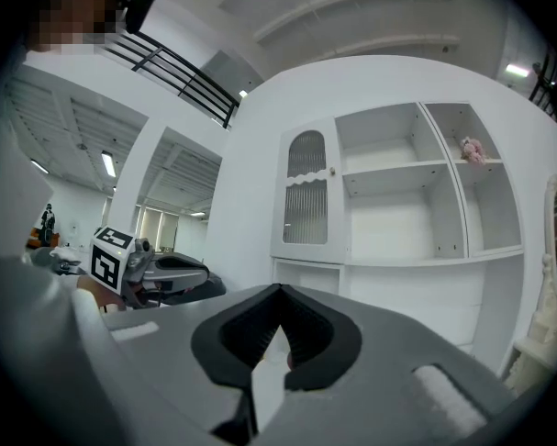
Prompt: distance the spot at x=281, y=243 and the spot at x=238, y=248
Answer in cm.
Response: 62.3

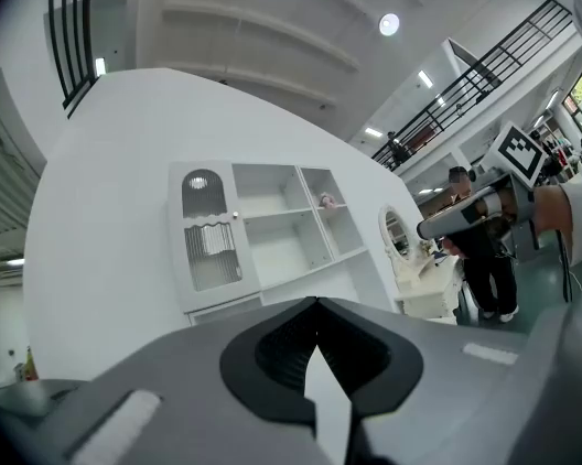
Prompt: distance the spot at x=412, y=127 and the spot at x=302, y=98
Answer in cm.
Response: 318.4

